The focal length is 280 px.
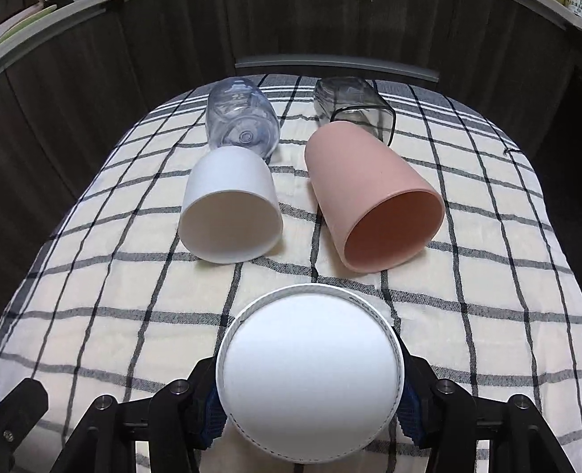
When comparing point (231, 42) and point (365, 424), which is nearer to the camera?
point (365, 424)

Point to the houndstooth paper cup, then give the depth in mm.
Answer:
(310, 374), 67 mm

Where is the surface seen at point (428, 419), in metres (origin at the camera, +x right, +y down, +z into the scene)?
(0.038, 0.051, 0.057)

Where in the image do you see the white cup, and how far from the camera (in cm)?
(232,215), 16.5 cm

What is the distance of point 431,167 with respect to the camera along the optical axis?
25.1 centimetres

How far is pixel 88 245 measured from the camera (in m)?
0.221

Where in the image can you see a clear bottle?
(241,113)

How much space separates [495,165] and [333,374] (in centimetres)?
32.5

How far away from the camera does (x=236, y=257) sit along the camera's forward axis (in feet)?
0.634

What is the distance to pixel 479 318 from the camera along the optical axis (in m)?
0.152

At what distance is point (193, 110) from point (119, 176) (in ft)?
0.507

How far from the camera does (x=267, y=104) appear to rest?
0.233 m

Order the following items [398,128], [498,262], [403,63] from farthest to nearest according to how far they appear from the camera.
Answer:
[403,63] > [398,128] > [498,262]

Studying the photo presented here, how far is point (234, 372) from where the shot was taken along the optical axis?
6.9 centimetres

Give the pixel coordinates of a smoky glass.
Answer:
[352,104]

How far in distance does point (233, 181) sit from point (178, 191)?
0.405 feet

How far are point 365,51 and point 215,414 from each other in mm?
807

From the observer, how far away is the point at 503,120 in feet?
2.003

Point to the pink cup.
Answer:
(375, 207)

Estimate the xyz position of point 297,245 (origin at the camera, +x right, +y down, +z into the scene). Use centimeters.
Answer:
(0.5, 0.7, 20.2)

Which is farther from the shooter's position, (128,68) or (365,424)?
(128,68)

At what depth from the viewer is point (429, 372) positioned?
0.075 m
